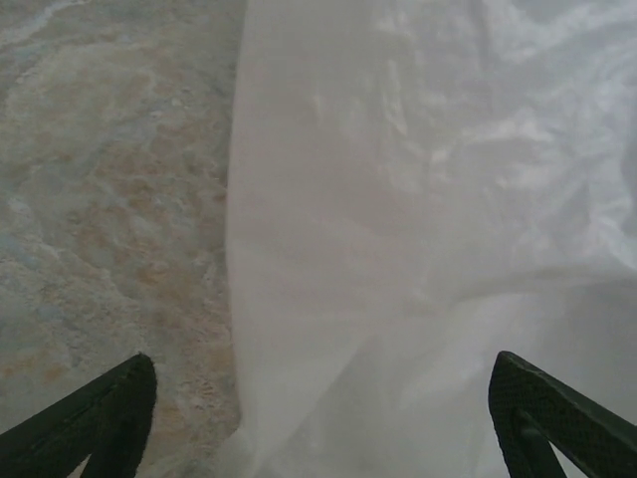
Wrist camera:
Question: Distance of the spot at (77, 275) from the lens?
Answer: 6.4 inches

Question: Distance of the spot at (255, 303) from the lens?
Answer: 7.2 inches

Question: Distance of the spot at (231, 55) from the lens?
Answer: 10.6 inches

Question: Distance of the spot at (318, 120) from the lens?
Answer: 9.7 inches

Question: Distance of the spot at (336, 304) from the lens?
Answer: 7.4 inches

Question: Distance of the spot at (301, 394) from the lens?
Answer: 6.6 inches

